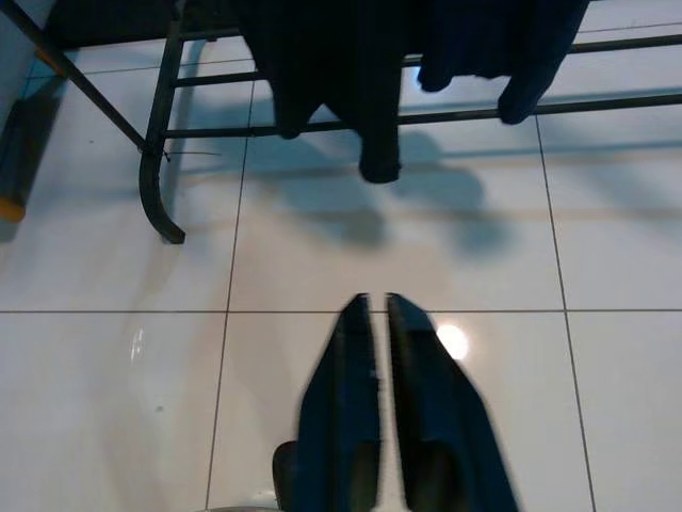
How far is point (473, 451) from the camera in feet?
0.231

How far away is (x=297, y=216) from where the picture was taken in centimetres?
83.6

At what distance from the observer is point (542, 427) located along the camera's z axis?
0.643 m

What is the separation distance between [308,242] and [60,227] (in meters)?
0.530

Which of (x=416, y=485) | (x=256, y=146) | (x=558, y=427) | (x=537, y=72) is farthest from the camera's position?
(x=256, y=146)

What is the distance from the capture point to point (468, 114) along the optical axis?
0.696 m

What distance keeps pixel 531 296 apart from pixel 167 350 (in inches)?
24.94

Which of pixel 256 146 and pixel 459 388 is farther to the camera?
pixel 256 146

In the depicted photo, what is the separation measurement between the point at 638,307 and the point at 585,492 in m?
0.286

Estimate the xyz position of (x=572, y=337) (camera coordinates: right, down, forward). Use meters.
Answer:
(0.362, 0.133, 0.674)

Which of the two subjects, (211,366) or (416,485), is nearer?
(416,485)

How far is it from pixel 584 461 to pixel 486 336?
0.216m

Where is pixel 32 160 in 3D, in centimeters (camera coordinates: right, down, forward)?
(-69.0, -20.5, 97.3)

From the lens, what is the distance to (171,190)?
2.935 ft

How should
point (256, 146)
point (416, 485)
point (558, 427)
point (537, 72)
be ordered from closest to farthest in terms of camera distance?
1. point (416, 485)
2. point (537, 72)
3. point (558, 427)
4. point (256, 146)

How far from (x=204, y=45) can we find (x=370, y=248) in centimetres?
65.6

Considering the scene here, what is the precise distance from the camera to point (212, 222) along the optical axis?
0.854 meters

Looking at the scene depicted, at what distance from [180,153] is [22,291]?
1.355 feet

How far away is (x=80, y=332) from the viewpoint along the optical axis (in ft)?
2.664

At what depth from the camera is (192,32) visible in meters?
0.866

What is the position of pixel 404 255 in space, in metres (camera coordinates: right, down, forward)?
(0.115, 0.007, 0.780)

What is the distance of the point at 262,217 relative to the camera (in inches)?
33.26

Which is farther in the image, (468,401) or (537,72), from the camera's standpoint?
(537,72)
